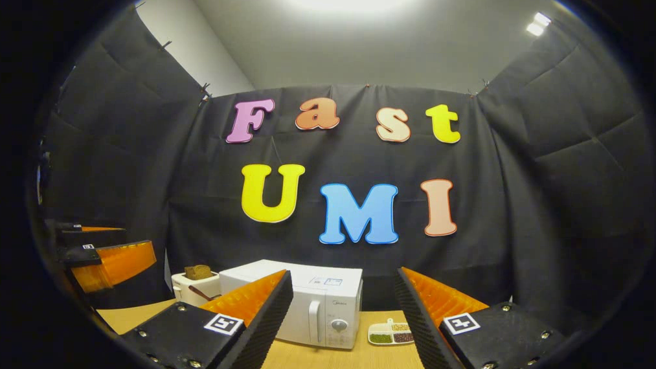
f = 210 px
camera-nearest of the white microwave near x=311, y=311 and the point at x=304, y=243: The white microwave near x=311, y=311
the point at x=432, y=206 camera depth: 83.7 cm
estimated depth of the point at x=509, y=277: 56.2 cm
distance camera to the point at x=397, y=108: 104.1 cm
